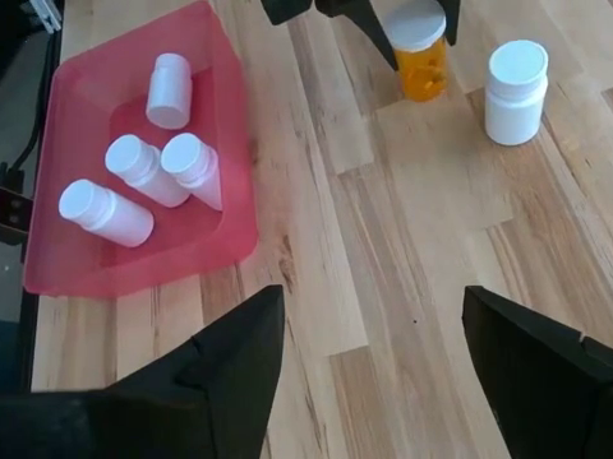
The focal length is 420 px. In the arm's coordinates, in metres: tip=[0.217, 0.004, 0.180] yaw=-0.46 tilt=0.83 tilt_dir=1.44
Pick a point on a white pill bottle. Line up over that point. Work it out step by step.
White pill bottle: pixel (515, 92)
Where the gripper would land: (454, 367)
Offset right in the picture ≈ 0.062 m
Offset up in the picture ≈ 0.161 m
Picture right, in the arm's axes = (cos(yaw), sin(yaw)) = (cos(-0.46), sin(-0.46)) = (0.896, -0.444)
Picture up, in the arm's axes = (-sin(yaw), cos(yaw)) = (0.444, 0.896)
Move = offset right * picture right + offset up * picture up = 0.062 * (0.896, -0.444) + 0.161 * (0.444, 0.896) = (0.127, 0.117) m
New position = tip + move = (0.217, 0.004) + (0.127, 0.117) = (0.344, 0.121) m
Length of the move = sqrt(0.127^2 + 0.117^2) = 0.173 m
Lined up before the move (within 0.02 m)? 0.173 >= 0.02, so no
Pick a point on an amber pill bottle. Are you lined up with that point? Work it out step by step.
Amber pill bottle: pixel (423, 64)
Where the gripper would land: (454, 367)
Offset right in the picture ≈ 0.006 m, after correcting for the viewing angle (in raw pixels, the point is left of the landing spot)
Offset up in the picture ≈ 0.214 m
Picture right, in the arm's axes = (cos(yaw), sin(yaw)) = (cos(-0.46), sin(-0.46)) = (0.896, -0.444)
Picture up, in the arm's axes = (-sin(yaw), cos(yaw)) = (0.444, 0.896)
Move = offset right * picture right + offset up * picture up = 0.006 * (0.896, -0.444) + 0.214 * (0.444, 0.896) = (0.100, 0.189) m
New position = tip + move = (0.217, 0.004) + (0.100, 0.189) = (0.317, 0.193) m
Length of the move = sqrt(0.100^2 + 0.189^2) = 0.214 m
Lined up (within 0.02 m)? 0.214 >= 0.02, so no
